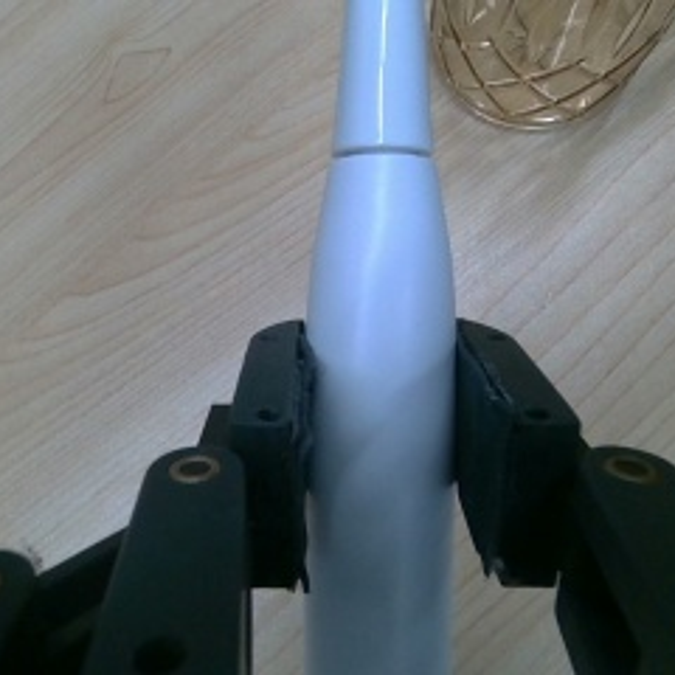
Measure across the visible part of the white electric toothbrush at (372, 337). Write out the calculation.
Actual size ≈ 2.2 cm
Edges: (310, 337), (454, 337)
Apparent size = 454 - 310 = 144 px
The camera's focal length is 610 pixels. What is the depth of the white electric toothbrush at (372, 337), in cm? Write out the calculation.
Depth = focal length * actual size / apparent size = 610 * 2.2 / 144 = 9.3 cm
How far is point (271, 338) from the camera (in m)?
0.10
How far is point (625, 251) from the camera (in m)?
0.20
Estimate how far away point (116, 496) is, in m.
0.20
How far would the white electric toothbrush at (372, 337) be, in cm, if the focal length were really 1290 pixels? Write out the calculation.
Depth = focal length * actual size / apparent size = 1290 * 2.2 / 144 = 19.7 cm
